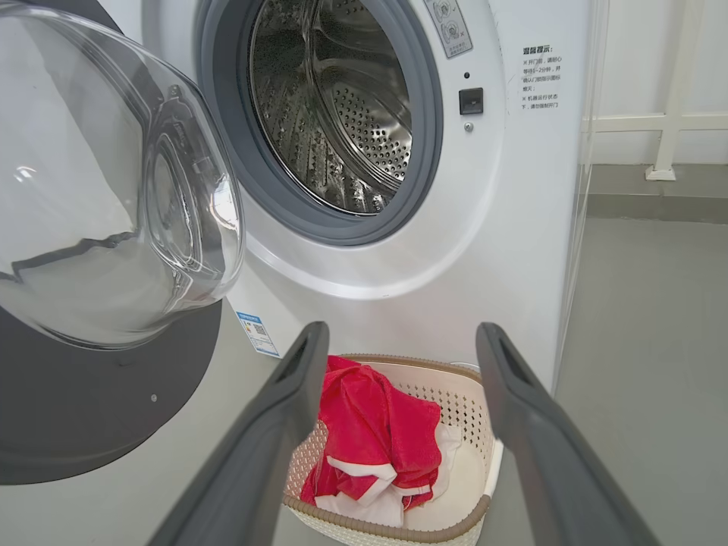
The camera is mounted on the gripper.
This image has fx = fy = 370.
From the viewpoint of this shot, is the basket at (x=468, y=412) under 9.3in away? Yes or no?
no
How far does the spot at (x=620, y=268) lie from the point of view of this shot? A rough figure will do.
Close to 90cm.
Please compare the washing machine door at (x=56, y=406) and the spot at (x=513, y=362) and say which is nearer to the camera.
Closer: the spot at (x=513, y=362)
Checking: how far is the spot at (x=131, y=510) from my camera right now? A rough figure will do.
The spot at (x=131, y=510) sits about 62cm away.
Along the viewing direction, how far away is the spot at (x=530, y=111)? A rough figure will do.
About 34cm from the camera.
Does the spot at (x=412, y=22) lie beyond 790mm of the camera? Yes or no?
no
